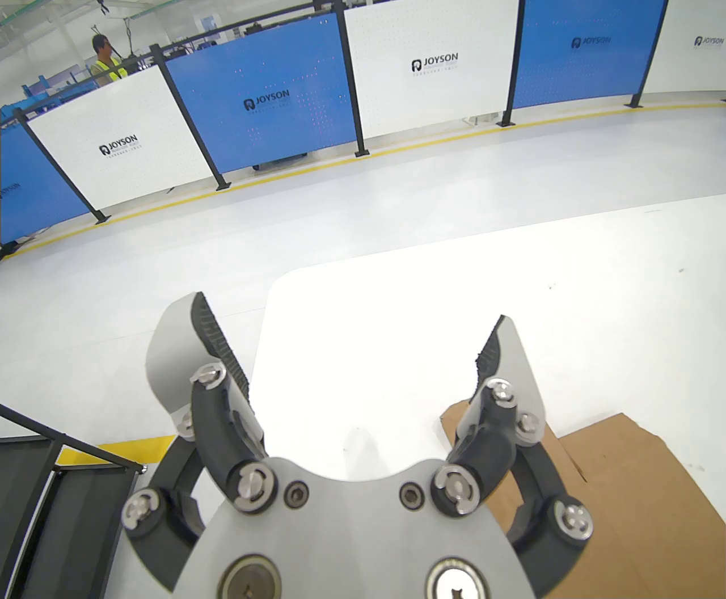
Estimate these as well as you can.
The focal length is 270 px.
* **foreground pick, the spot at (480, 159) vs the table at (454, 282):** The table at (454, 282)
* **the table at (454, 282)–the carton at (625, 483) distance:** 257 mm
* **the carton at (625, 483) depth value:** 182 mm
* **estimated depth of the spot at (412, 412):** 266 mm
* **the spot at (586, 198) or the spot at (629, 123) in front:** The spot at (586, 198)
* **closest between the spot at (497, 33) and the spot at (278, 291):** The spot at (278, 291)
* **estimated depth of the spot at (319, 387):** 301 mm
